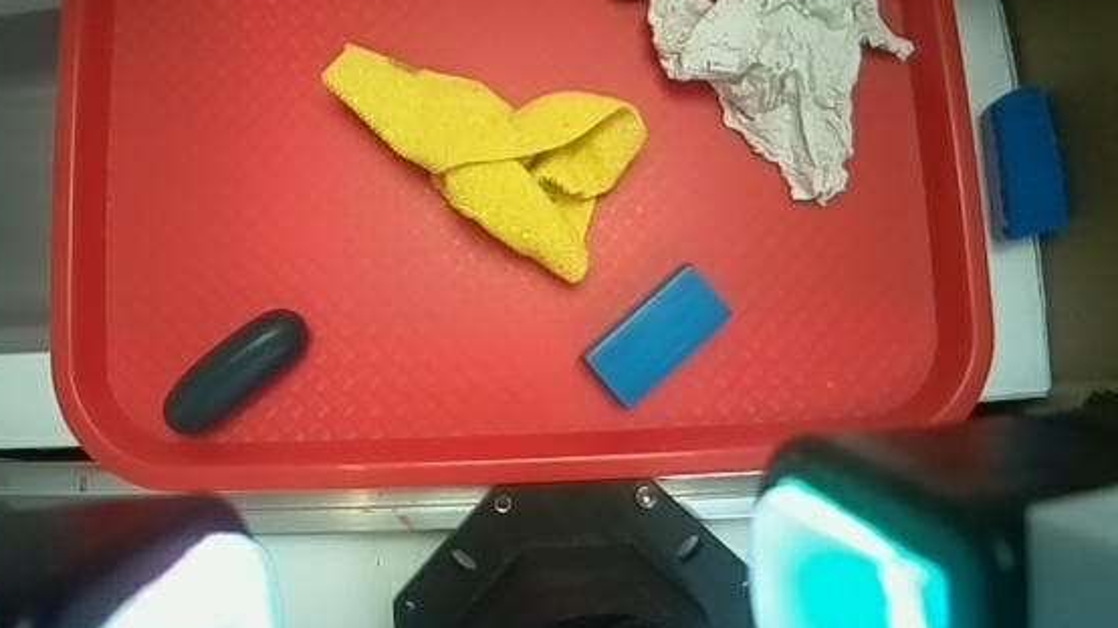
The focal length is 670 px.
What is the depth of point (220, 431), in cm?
28.8
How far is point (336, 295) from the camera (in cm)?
29.4
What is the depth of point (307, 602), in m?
0.290
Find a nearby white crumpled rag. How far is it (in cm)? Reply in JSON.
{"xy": [779, 57], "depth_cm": 28.4}
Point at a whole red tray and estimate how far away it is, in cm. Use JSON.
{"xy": [273, 49], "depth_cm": 30.1}
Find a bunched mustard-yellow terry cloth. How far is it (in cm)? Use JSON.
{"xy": [491, 152], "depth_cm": 28.2}
